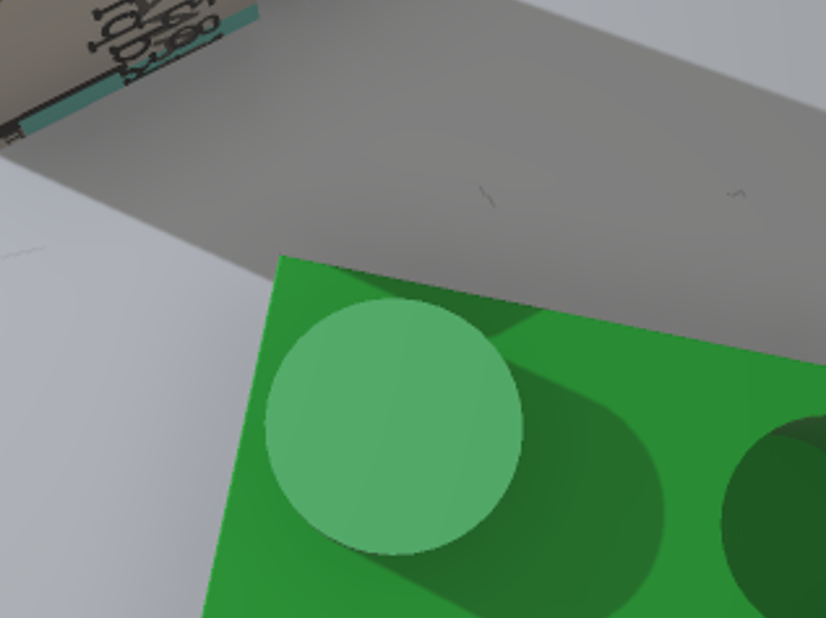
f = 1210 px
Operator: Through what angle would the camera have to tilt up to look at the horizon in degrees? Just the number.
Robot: 77
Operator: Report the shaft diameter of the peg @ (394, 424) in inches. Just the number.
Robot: 2.0
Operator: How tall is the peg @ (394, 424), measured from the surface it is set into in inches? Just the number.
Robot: 0.7
